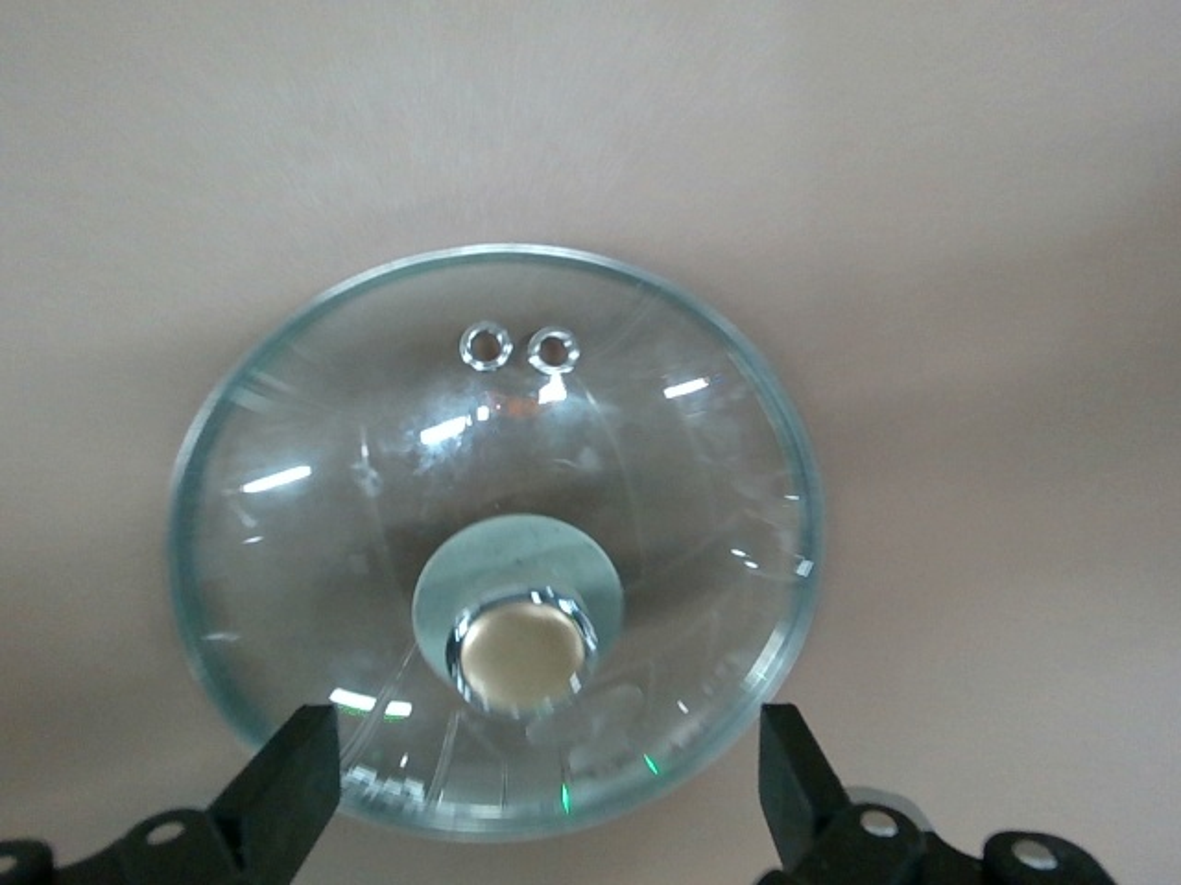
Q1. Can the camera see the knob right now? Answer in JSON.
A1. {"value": true}

